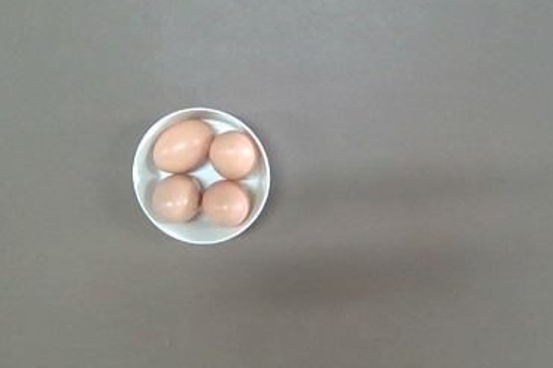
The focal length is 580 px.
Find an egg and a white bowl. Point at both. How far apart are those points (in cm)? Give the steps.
Egg: at (181, 148), depth ≈ 50.0 cm
White bowl: at (200, 230), depth ≈ 51.3 cm
Difference across the image ≈ 7.3 cm
Depth difference = 51.3 - 50.0 = 1.3 cm
Distance = √(difference across the image² + depth difference²) = √(7.3² + 1.3²) = 7.4 cm
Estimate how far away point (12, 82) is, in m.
0.532
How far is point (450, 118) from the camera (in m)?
0.529
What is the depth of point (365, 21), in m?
0.516
